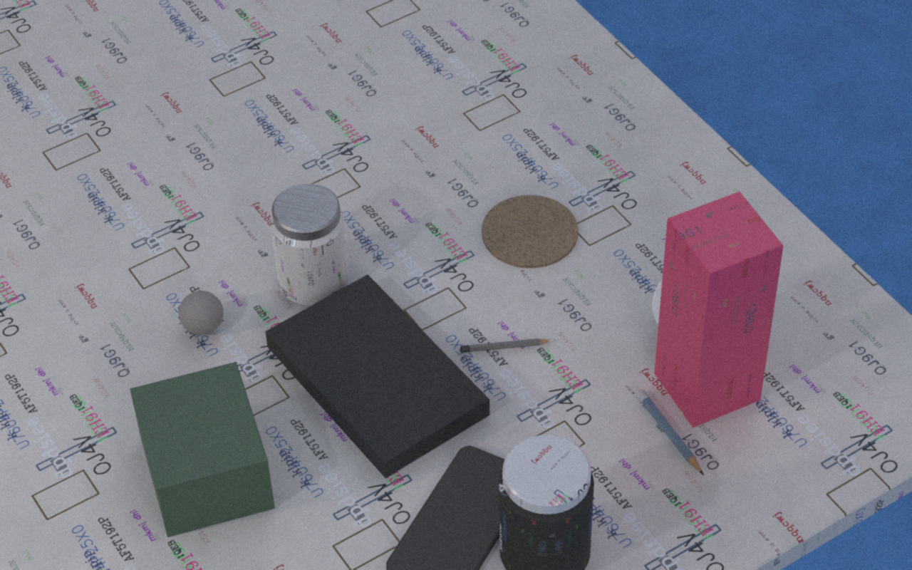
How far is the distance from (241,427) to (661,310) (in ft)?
1.290

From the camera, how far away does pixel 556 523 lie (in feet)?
5.514

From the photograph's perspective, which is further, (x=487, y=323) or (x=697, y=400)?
(x=487, y=323)

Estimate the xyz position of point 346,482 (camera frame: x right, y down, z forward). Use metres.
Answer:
(-0.099, 0.179, 1.839)

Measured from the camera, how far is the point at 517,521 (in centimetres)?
169.3

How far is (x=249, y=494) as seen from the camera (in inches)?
70.59

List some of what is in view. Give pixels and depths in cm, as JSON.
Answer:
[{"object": "jar", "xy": [309, 243], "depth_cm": 191.1}, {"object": "pencil", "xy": [668, 429], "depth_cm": 186.0}]

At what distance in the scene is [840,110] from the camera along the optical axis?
3.222 m

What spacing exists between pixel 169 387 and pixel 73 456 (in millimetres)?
122

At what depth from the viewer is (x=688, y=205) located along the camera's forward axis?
6.757 ft

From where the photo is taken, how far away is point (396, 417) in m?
1.855

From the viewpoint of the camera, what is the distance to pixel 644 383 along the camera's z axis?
75.11 inches

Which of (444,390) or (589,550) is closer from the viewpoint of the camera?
(589,550)

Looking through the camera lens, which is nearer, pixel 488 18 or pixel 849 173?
pixel 488 18

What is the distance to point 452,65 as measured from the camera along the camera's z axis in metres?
2.206

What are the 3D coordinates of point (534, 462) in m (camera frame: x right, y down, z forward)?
(0.066, 0.148, 1.695)

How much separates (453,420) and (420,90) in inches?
18.47

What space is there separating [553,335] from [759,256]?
28.5 cm
